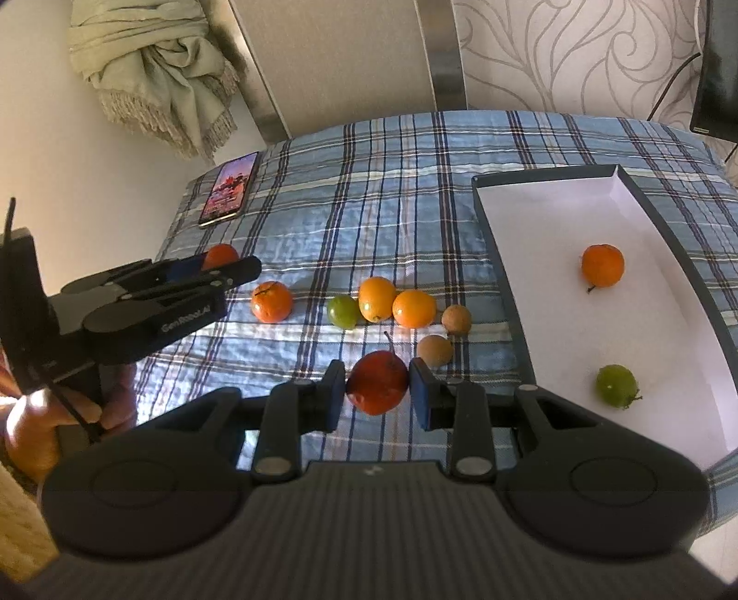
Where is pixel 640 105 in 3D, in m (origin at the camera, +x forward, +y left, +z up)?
(0.447, -0.520, 0.347)

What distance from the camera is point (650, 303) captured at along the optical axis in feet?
0.74

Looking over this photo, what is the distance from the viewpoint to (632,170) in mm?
327

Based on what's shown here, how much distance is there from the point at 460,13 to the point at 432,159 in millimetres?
289

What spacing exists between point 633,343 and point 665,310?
0.174 ft

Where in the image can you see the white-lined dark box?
[517,296]

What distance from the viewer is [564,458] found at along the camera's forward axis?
0.05 meters

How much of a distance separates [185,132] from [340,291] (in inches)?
16.55

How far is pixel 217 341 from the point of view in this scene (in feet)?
1.04

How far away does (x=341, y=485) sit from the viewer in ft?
0.17

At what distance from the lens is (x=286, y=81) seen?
518mm

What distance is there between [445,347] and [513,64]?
1.715 feet

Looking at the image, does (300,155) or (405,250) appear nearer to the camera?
(405,250)

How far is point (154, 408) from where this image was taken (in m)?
0.28

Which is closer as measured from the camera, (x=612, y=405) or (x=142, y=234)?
(x=612, y=405)

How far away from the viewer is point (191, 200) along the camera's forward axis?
523 mm

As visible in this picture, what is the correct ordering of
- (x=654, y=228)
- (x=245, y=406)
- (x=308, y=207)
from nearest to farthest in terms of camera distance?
(x=245, y=406) → (x=654, y=228) → (x=308, y=207)

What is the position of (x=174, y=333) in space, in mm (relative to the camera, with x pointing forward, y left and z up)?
(158, 105, -27)

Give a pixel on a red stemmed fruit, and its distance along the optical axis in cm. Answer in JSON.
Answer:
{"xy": [377, 382], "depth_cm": 12.8}
